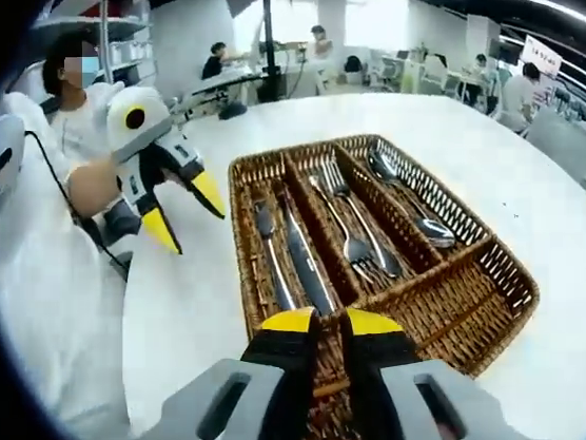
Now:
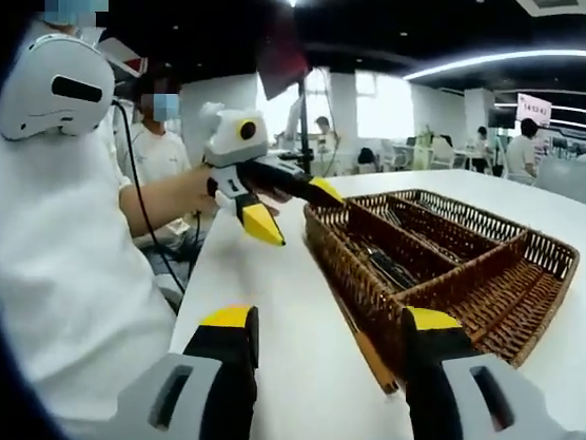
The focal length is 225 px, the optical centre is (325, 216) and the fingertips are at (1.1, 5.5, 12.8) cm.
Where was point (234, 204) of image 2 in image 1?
[136, 210]
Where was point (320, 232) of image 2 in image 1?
[241, 204]
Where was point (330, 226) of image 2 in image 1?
[262, 183]
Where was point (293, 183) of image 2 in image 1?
[182, 178]
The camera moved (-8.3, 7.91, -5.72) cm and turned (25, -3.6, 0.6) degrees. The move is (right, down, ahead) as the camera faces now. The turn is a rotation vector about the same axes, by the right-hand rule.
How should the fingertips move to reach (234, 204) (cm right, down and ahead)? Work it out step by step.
In image 1: (136, 210)
Lens distortion: significant, but it mostly cancels in the depth
With the camera's turn undone = (136, 210) rotated by (-25, 3.6, -0.6) degrees = (144, 313)
Shift in y = 313 - 204 = 109 px
Pixels from centre = 313 - 216 = 97 px
Depth = (focal length * move down - pixels from centre * move ahead) / shift = (225 * 7.91 - 97 * (-5.72)) / 109 = (1779.75 - (-554.84)) / 109 = 2334.59 / 109 = 21.4 cm
Right of the camera: about -9.2 cm
Down from the camera: about -1.2 cm
From the fingertips = (right, down, depth) - fingertips = (-9.2, -1.2, 21.4) - (1.1, 5.5, 12.8) = (-10.3, -6.7, 8.6) cm
Between the fingers? no
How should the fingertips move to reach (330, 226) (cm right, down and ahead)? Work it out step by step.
In image 1: (262, 183)
Lens distortion: small
With the camera's turn undone = (262, 183) rotated by (-25, 3.6, -0.6) degrees = (276, 284)
Shift in y = 284 - 226 = 58 px
Pixels from centre = 284 - 216 = 68 px
Depth = (focal length * move down - pixels from centre * move ahead) / shift = (225 * 7.91 - 68 * (-5.72)) / 58 = (1779.75 - (-388.96)) / 58 = 2168.71 / 58 = 37.4 cm
Right of the camera = (x - centre x) * depth / focal length = (330 - 325) * 37.4 / 225 = 0.8 cm
Down from the camera = (y - centre y) * depth / focal length = (226 - 216) * 37.4 / 225 = 1.7 cm
From the fingertips = (right, down, depth) - fingertips = (0.8, 1.7, 37.4) - (1.1, 5.5, 12.8) = (-0.3, -3.8, 24.6) cm
Between the fingers? no
